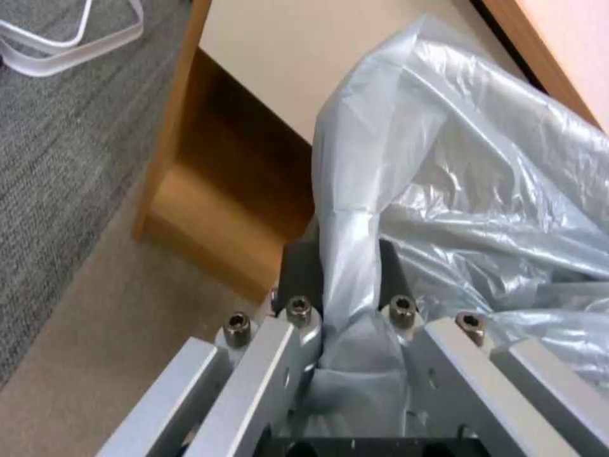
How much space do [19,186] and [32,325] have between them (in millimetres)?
138

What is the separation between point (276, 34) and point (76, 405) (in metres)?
0.36

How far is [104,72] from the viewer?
51.4cm

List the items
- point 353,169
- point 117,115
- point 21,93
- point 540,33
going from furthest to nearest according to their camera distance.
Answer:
point 117,115
point 21,93
point 540,33
point 353,169

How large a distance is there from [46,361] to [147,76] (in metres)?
0.39

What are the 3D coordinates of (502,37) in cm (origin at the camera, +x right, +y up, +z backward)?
(13.4, 9.7, -21.0)

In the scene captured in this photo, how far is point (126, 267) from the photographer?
421mm

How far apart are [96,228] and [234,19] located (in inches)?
12.46

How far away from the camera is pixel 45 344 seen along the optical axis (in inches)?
13.56

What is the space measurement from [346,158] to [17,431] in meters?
0.40

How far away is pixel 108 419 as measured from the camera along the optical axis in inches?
13.78

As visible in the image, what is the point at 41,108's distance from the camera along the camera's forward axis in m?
0.44

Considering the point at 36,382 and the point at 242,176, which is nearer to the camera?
the point at 36,382

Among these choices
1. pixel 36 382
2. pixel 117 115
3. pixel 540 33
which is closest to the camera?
pixel 540 33

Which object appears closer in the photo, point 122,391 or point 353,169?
point 353,169

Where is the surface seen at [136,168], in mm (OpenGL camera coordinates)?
(-266, 69, -487)

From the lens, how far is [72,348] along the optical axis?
356 mm

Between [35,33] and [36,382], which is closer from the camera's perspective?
[36,382]

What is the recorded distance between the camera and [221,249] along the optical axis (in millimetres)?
438

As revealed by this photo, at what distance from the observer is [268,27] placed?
0.24 m

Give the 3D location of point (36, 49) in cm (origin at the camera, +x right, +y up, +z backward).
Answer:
(-39.7, 19.6, -45.5)

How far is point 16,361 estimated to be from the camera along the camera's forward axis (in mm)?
328

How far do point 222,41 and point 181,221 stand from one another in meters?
0.22
